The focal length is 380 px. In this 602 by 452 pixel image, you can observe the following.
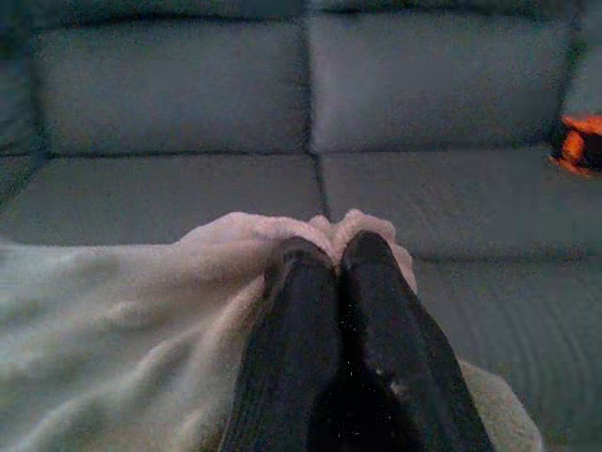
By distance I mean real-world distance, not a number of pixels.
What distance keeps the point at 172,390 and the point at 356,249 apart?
5.2 cm

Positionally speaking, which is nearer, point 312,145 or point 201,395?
point 201,395

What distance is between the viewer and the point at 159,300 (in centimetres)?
9.8

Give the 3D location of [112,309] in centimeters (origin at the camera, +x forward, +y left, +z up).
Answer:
(9.8, 4.9, -2.2)

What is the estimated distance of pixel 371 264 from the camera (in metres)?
0.077

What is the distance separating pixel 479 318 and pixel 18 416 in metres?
0.476

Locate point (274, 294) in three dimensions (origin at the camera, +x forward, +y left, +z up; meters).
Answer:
(0.071, 0.005, -0.013)

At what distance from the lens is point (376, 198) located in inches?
25.72

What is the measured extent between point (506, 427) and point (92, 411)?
0.088 meters

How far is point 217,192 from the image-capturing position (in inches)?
26.32

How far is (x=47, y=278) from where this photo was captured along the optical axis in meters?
0.105

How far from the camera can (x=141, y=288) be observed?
10.0cm

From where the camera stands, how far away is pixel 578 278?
0.524 meters

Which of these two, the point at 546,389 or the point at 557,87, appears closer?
the point at 546,389

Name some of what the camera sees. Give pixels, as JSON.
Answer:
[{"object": "pillow", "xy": [174, 89]}]

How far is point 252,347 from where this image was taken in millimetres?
64

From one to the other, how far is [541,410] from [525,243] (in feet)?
0.784

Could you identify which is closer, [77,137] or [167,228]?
[167,228]
